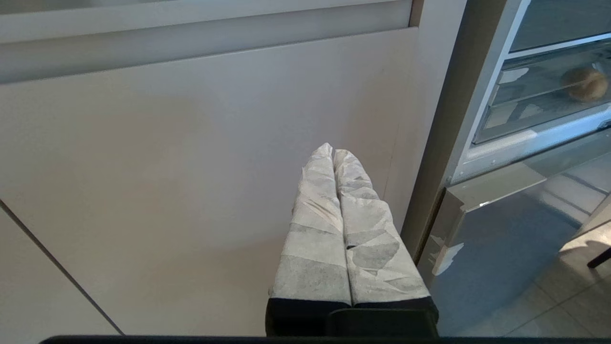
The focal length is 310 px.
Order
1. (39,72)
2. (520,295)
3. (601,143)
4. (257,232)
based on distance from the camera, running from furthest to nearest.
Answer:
(520,295) > (601,143) > (257,232) > (39,72)

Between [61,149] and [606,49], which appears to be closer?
[61,149]

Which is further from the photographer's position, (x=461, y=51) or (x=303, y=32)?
(x=461, y=51)

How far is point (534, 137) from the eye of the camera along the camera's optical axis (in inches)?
23.91

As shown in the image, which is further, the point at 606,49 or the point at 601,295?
the point at 601,295

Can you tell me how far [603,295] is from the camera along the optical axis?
1.217m

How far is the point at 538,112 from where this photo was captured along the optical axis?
0.594 metres

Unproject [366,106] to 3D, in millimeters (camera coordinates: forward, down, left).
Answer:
(410, -90, -85)

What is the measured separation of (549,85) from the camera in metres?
0.557

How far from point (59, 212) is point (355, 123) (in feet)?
1.164

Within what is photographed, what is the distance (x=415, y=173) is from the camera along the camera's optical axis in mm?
546

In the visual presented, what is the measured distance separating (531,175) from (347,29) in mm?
482

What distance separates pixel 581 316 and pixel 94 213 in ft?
5.217

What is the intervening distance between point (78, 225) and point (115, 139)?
0.382 ft

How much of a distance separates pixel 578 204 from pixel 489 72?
0.562 meters

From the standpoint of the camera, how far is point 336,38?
336 mm

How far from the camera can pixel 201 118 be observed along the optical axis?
32.9cm

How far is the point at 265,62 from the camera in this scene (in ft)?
1.053

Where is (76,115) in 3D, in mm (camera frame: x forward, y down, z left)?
(282, -54, 204)

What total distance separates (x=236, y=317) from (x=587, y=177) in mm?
795

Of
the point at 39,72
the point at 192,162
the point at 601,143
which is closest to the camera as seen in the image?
the point at 39,72

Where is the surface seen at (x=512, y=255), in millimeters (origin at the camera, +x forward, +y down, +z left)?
(778, 203, -535)

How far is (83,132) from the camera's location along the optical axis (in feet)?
0.958
